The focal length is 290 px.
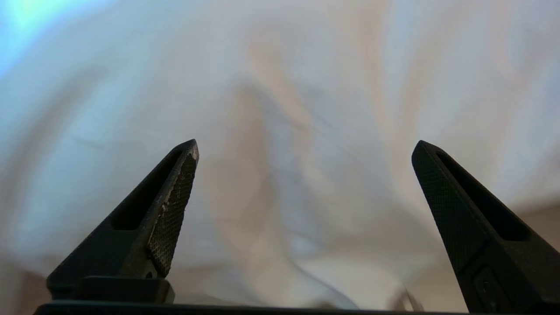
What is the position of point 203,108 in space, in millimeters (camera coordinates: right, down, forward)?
(-48, -32, 174)

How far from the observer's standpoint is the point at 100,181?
0.577ft

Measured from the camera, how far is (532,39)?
26.6 centimetres

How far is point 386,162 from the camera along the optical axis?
218 mm

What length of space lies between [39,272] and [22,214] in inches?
2.43

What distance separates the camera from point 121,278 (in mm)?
61

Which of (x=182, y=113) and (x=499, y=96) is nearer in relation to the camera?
(x=182, y=113)

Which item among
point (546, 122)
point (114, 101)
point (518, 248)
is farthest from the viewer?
point (546, 122)

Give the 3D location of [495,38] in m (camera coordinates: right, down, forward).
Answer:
(0.195, -0.111, 0.257)

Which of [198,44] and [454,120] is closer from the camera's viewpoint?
[198,44]

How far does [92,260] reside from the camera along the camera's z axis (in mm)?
65

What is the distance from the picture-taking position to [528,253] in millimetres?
70

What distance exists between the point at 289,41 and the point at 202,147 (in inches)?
3.58

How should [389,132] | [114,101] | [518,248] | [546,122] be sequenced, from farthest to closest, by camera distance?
[546,122] → [389,132] → [114,101] → [518,248]

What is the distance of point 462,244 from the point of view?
0.09 m

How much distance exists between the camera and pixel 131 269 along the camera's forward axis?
0.07 metres

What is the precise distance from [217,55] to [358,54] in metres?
0.10

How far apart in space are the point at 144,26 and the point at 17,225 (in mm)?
160

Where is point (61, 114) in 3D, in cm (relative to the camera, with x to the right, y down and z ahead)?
(-13.6, -2.9, 17.3)

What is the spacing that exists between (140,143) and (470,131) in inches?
10.29

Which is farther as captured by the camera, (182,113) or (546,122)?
(546,122)

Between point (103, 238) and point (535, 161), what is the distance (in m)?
0.36

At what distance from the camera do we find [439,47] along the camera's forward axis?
24.0cm
